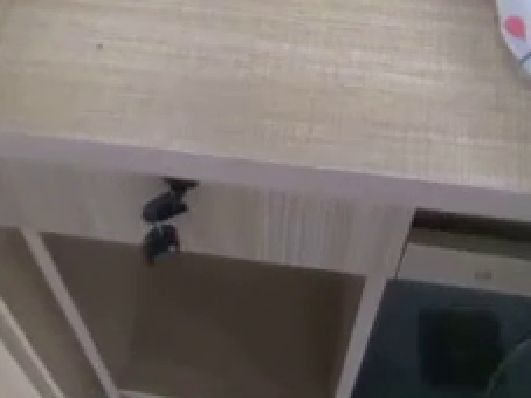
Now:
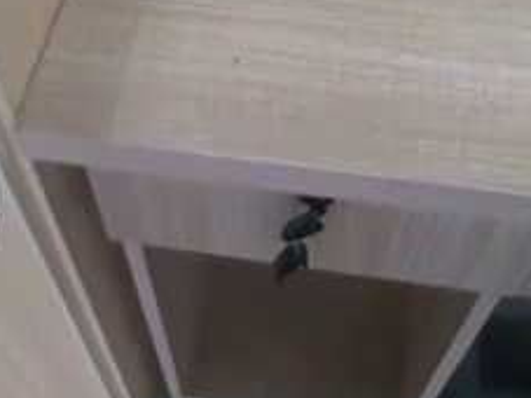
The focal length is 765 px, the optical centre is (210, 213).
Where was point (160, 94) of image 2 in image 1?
[24, 80]
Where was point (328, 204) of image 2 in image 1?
[191, 186]
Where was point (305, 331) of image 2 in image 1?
[241, 323]
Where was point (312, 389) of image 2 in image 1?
[246, 381]
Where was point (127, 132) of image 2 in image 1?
out of view
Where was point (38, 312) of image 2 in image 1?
out of view
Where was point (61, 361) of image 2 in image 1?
out of view
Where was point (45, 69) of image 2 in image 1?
out of view
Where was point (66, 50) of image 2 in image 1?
out of view
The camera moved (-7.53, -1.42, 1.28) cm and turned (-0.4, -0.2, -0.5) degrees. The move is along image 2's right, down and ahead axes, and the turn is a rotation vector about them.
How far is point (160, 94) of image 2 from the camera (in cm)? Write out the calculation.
In image 1: (24, 80)
Lens distortion: small
With the camera's turn undone = (24, 80) rotated by (0.4, 0.2, 0.5) degrees = (28, 73)
Shift in x = 28 − 160 = -132 px
Pixels from centre = 28 − 210 = -182 px
Depth = (focal length × move right − pixels from centre × move ahead) ÷ shift = (765 × (-7.53) − (-182) × 1.28) ÷ (-132) = (-5760.45 − (-232.96)) ÷ (-132) = -5527.49 ÷ (-132) = 41.9 cm
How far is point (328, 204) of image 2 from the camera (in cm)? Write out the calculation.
In image 1: (191, 186)
Lens distortion: small
With the camera's turn undone = (191, 186) rotated by (0.4, 0.2, 0.5) degrees = (194, 181)
Shift in x = 194 − 328 = -134 px
Pixels from centre = 194 − 210 = -16 px
Depth = (focal length × move right − pixels from centre × move ahead) ÷ shift = (765 × (-7.53) − (-16) × 1.28) ÷ (-134) = (-5760.45 − (-20.48)) ÷ (-134) = -5739.97 ÷ (-134) = 42.8 cm
